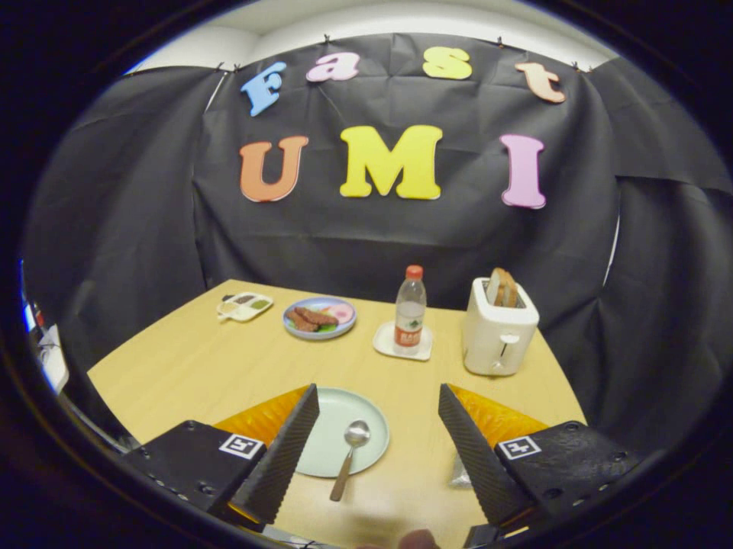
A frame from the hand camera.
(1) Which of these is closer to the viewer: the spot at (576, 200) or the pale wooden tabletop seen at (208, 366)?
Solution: The pale wooden tabletop seen at (208, 366).
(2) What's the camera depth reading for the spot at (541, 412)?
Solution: Approximately 293mm.
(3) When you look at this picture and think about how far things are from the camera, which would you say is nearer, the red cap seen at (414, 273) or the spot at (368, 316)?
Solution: The red cap seen at (414, 273).
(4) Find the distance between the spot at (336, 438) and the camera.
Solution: Approximately 298mm.
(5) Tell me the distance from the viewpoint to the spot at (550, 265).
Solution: Approximately 695mm.
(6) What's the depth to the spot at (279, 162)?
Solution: Approximately 821mm.
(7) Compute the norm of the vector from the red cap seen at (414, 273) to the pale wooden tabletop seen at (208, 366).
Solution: Approximately 517mm.
